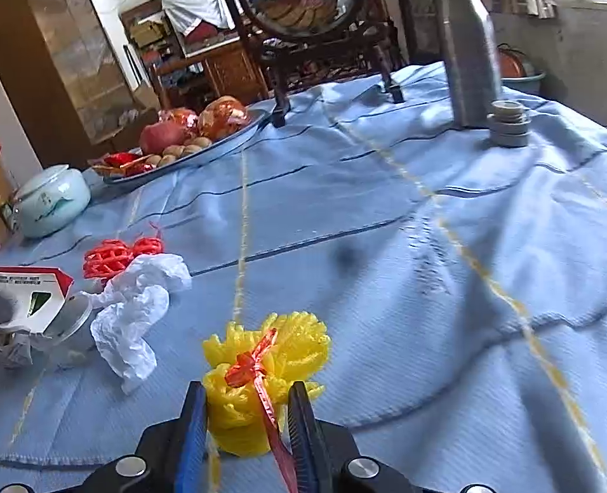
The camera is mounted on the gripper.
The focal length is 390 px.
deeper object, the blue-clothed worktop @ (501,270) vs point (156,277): point (156,277)
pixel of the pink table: not in view
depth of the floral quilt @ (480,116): no floral quilt visible
